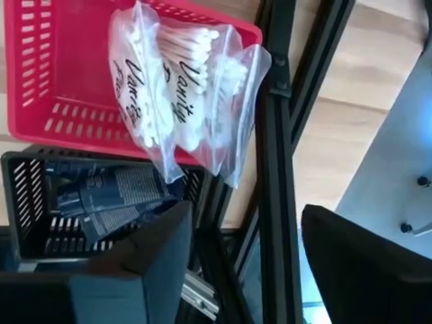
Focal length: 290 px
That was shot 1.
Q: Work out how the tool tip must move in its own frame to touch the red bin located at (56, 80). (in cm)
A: left by 14.1 centimetres; up by 3.6 centimetres; forward by 14.3 centimetres
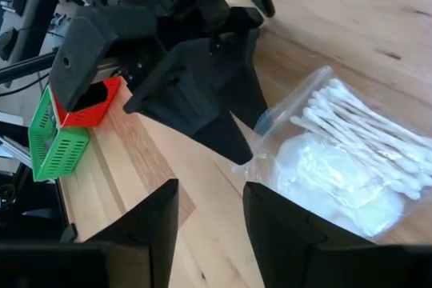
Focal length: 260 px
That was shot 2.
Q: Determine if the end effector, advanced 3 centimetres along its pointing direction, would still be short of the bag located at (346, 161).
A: yep
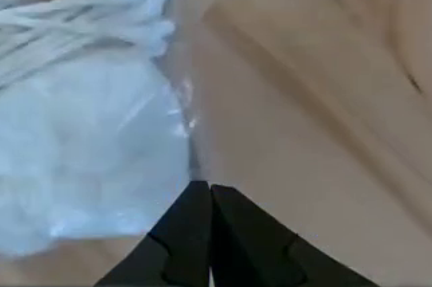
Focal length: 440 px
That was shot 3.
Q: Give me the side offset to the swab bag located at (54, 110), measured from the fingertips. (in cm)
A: left by 4.4 centimetres
